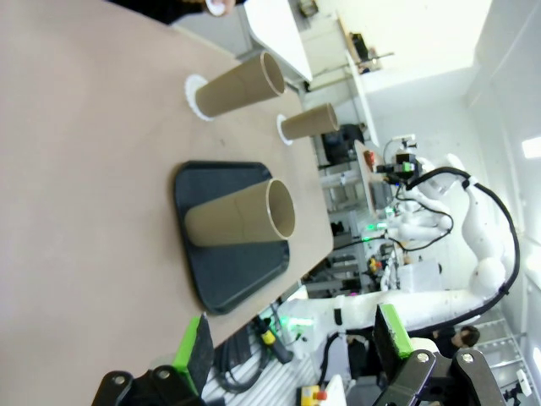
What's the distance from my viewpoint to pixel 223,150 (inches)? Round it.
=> roughly 24 in
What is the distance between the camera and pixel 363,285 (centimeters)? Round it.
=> roughly 233 cm
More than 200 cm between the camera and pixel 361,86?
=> yes
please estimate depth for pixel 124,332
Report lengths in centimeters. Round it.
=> roughly 33 cm
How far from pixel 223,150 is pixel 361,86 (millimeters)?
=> roughly 3210 mm
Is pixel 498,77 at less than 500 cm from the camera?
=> yes
